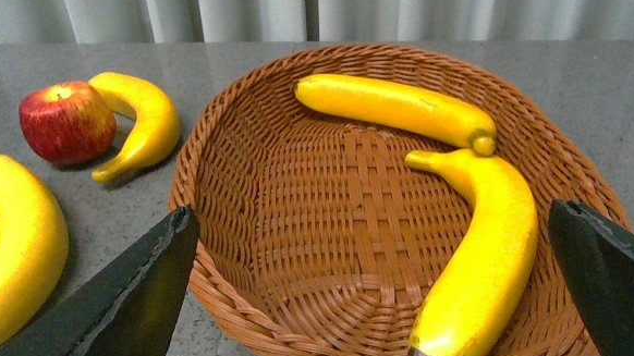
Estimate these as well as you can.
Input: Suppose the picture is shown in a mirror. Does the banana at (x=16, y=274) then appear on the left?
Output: No.
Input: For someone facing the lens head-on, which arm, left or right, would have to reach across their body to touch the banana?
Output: Left.
